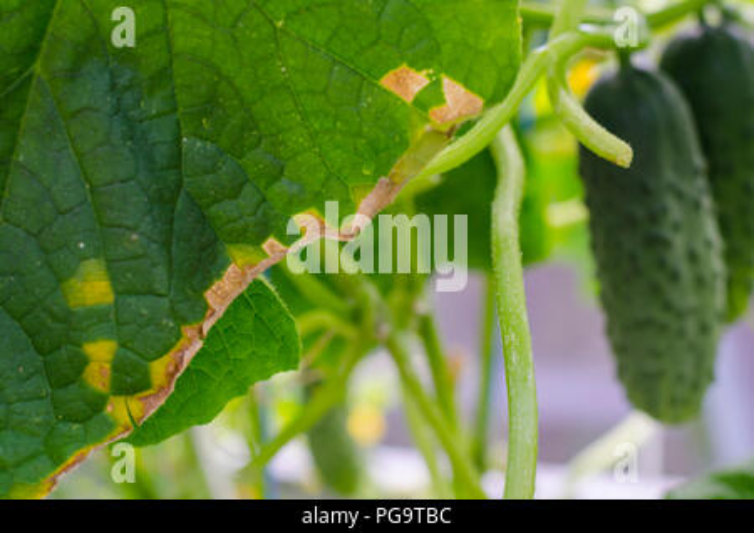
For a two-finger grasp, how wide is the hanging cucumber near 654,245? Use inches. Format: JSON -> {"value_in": 1.5}
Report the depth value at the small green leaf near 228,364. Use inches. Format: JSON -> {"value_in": 13.1}
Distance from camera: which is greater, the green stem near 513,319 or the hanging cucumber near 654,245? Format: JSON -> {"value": "hanging cucumber"}
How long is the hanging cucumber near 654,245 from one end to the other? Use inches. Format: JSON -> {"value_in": 4.4}
